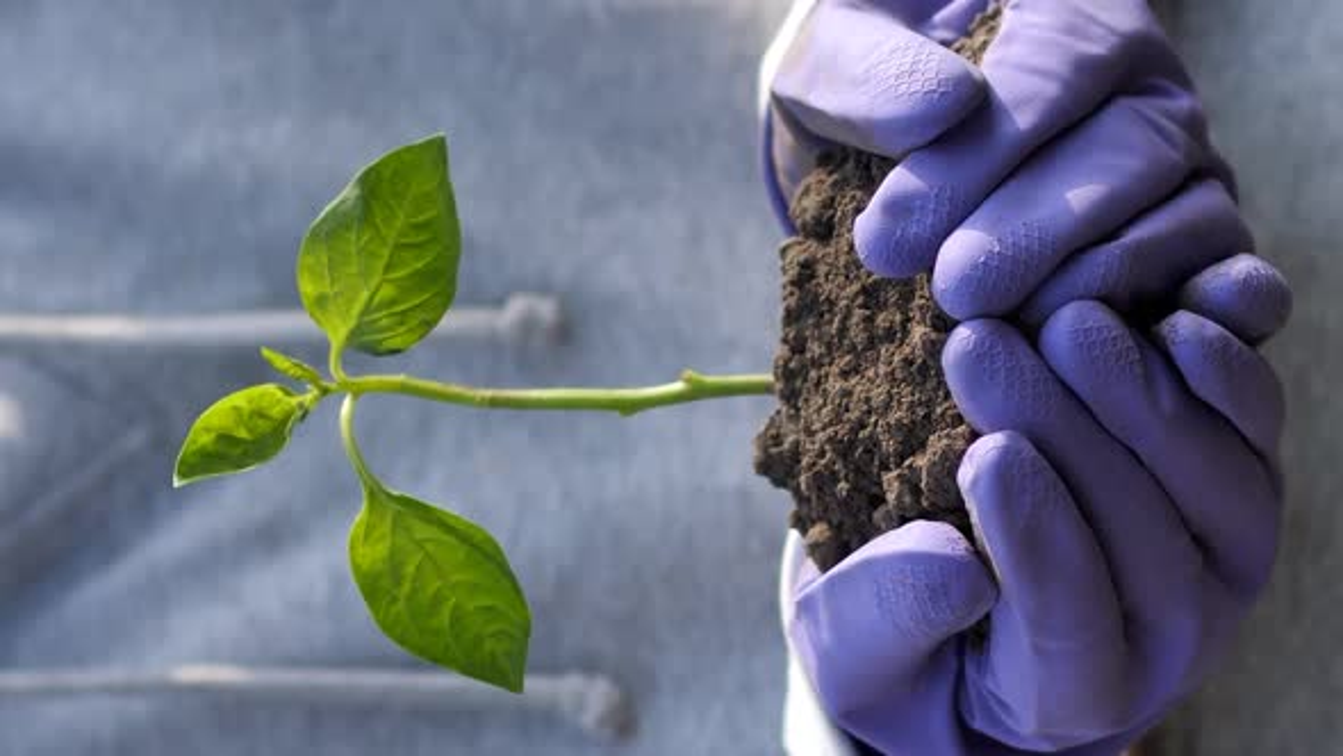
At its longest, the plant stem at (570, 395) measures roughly 10.0 cm.
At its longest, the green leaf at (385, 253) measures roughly 4.9 cm.
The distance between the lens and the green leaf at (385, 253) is 46.6 cm.
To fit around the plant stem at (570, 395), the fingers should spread 0.4 cm.
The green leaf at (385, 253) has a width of 3.3 cm.
